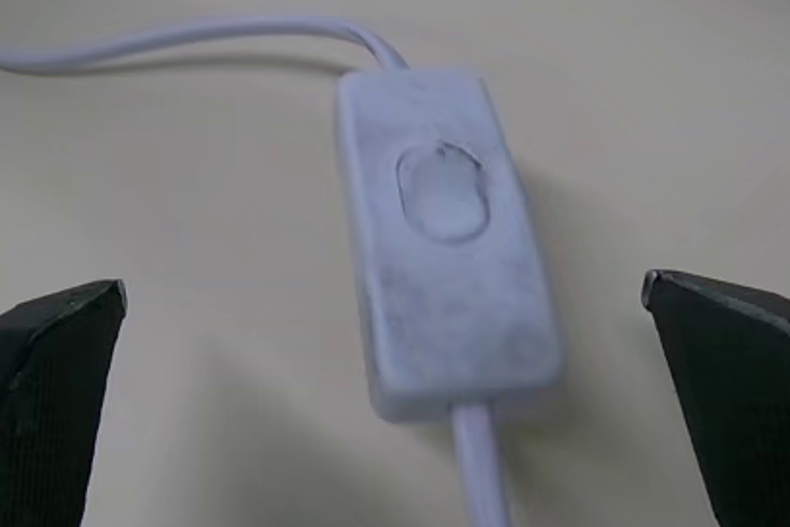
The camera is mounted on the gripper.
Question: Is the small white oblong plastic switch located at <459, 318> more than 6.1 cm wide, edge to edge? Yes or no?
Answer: no

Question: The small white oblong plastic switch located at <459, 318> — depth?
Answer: That's 4.0 in.

